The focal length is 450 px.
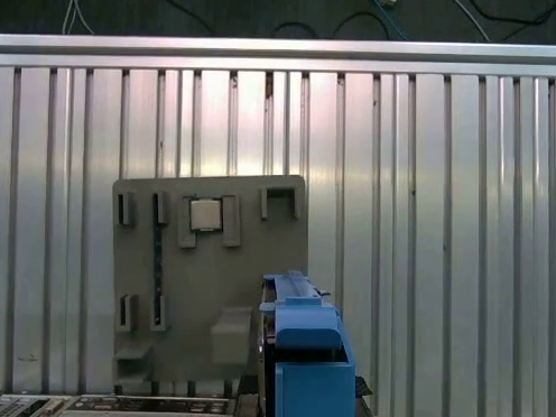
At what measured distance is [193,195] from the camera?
47.1 centimetres

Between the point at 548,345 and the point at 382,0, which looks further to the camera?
the point at 382,0

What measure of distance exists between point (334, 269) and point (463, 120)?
0.22 m

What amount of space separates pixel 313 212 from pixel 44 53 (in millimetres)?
349

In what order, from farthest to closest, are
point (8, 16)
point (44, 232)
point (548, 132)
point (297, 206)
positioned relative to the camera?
point (8, 16) > point (548, 132) > point (44, 232) > point (297, 206)

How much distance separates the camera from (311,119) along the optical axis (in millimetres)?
499

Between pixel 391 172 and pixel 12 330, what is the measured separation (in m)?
0.45

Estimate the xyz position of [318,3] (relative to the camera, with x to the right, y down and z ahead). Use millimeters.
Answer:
(126, -628, 1385)

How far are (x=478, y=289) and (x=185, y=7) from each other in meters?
1.24

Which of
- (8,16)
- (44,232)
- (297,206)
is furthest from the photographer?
(8,16)

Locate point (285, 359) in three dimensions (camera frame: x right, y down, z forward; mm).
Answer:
(2, 40, 116)

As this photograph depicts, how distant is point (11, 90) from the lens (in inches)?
19.27

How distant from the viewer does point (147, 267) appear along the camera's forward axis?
472 mm

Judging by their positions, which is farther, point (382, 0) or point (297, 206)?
point (382, 0)

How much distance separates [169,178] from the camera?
0.48m

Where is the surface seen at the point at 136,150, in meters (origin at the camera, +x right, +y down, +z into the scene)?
(-0.156, -0.064, 0.490)

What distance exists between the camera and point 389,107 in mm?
504

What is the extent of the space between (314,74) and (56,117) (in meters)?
0.29

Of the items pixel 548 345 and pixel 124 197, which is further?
pixel 548 345

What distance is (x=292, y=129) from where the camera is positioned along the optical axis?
0.50 m

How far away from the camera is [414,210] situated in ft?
1.64

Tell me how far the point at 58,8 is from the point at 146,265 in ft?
4.07

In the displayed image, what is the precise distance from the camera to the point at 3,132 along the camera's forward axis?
0.49 m
